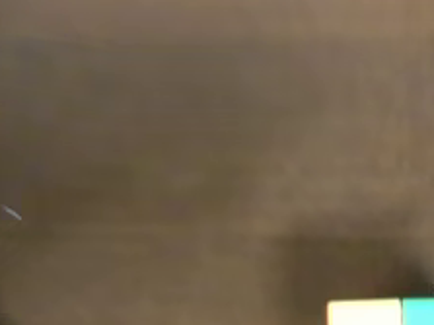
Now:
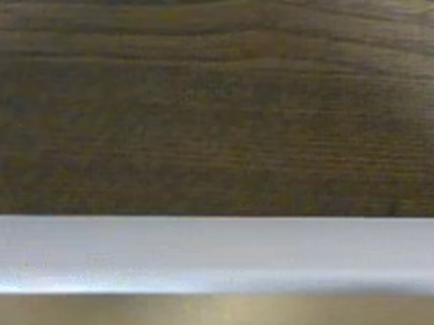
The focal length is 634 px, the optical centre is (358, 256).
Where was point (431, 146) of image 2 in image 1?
out of view
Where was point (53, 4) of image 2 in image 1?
out of view
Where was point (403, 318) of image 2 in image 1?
out of view
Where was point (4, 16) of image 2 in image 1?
out of view
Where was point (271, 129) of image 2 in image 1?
out of view
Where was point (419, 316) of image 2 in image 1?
out of view
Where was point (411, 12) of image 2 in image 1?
out of view
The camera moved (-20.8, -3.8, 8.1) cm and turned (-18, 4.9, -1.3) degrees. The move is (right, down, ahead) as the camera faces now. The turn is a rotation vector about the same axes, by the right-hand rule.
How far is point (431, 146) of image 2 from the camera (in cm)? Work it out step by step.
Same point in image 1: out of view, so can't triangulate
Depth ~ 16.8 cm
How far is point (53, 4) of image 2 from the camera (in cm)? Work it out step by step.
Same point in image 1: out of view, so can't triangulate
Depth ~ 15.9 cm
